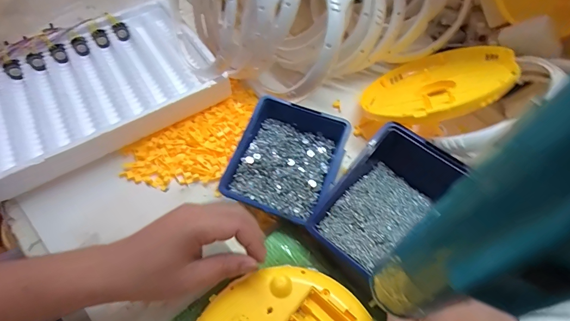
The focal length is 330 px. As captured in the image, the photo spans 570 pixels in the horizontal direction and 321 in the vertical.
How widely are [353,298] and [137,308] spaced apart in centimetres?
22.9

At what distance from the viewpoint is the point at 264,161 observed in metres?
0.407

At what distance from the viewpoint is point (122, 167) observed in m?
0.438

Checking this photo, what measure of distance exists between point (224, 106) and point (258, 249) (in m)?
0.244

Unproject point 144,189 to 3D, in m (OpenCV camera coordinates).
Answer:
(-0.180, 0.037, 0.427)

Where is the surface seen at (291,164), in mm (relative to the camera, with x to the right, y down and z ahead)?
(8, 5, 412)

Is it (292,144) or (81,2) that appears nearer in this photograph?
(292,144)

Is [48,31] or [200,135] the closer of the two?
[200,135]

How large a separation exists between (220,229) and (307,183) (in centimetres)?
13.7

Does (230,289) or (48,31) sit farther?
(48,31)

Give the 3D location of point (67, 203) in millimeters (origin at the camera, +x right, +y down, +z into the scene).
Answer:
(-273, 54, 419)

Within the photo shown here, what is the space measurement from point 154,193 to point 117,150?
0.078m

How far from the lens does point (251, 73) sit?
47.0 cm

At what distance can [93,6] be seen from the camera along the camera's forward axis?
62.3cm

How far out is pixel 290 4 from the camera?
412 mm

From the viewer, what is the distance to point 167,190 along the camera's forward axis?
0.428 meters

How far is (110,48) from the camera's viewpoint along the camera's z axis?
21.51 inches

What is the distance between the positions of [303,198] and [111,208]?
24.5 cm

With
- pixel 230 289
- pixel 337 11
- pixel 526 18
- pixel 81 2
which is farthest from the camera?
pixel 81 2

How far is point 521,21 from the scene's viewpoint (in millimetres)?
433

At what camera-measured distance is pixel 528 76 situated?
0.439 m

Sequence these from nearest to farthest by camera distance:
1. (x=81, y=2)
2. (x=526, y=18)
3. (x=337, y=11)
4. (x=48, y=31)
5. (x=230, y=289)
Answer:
1. (x=230, y=289)
2. (x=337, y=11)
3. (x=526, y=18)
4. (x=48, y=31)
5. (x=81, y=2)

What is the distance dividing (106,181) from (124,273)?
19.5cm
